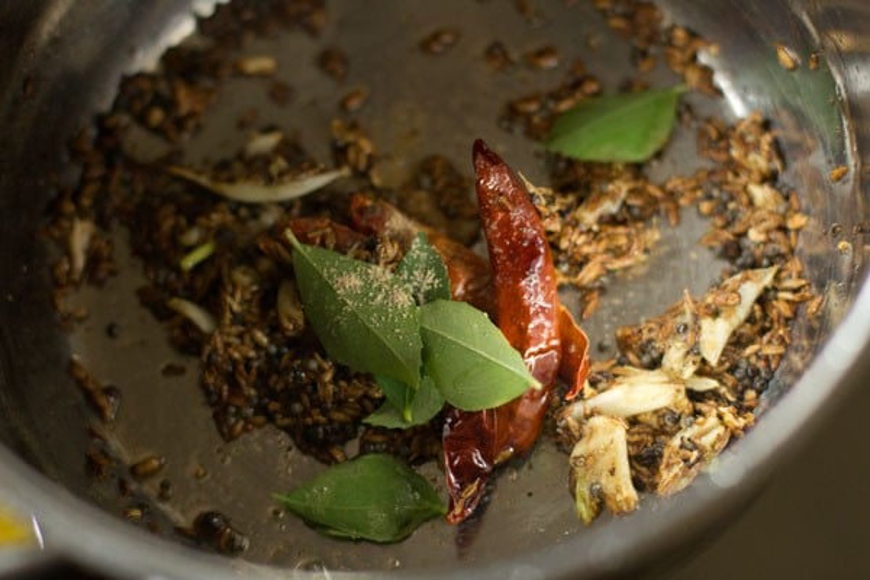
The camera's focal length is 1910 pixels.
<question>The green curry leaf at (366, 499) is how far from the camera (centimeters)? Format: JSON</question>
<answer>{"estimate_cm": 35.5}</answer>
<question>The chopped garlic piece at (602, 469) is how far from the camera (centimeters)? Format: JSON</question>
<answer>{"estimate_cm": 35.5}</answer>
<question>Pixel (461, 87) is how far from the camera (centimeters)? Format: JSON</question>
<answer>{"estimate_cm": 41.0}</answer>
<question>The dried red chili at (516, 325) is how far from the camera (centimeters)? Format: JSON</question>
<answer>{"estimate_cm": 36.3}</answer>
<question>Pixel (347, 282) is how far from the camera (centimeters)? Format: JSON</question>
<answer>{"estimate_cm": 35.7}</answer>
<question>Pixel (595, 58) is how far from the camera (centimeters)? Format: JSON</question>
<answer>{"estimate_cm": 41.2}</answer>
